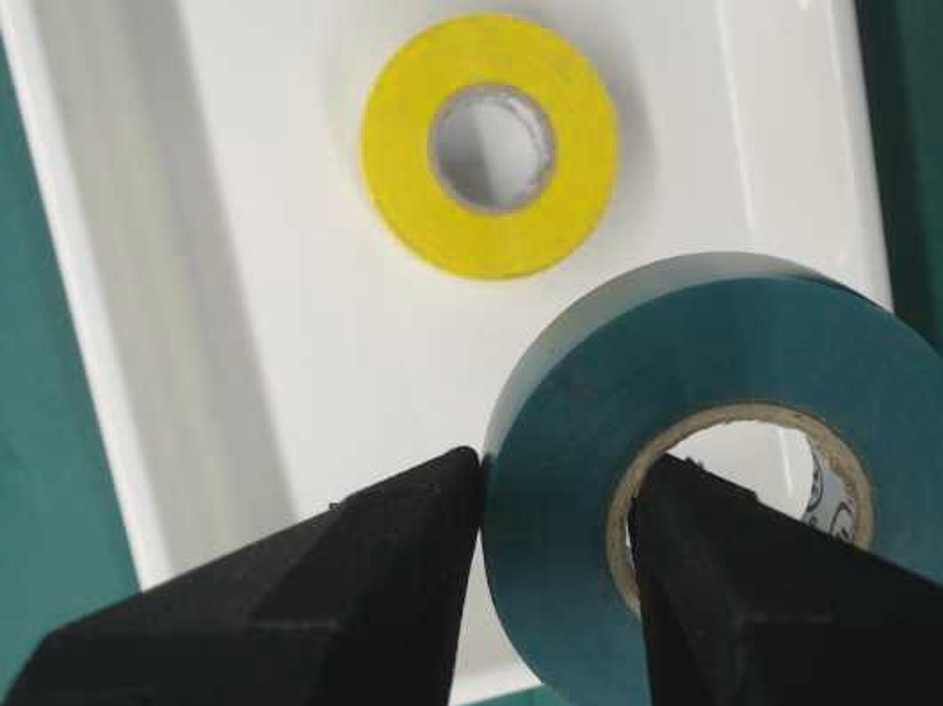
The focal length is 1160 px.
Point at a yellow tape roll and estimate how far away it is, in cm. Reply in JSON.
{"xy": [507, 57], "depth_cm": 32.6}
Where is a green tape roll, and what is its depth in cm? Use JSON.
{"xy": [689, 342], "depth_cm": 13.7}
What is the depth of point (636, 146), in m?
0.36
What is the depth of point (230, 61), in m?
0.33
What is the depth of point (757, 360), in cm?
13.9
